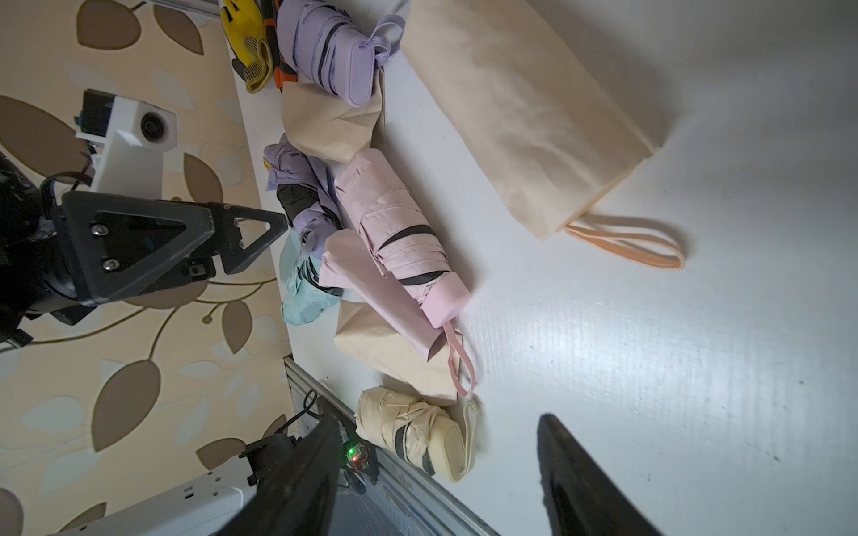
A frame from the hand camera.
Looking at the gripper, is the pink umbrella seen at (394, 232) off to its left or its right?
left

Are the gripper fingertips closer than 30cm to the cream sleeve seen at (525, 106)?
yes

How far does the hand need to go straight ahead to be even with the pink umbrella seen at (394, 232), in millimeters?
around 168mm

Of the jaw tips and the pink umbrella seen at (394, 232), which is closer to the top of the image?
the pink umbrella seen at (394, 232)

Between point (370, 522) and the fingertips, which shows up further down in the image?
point (370, 522)

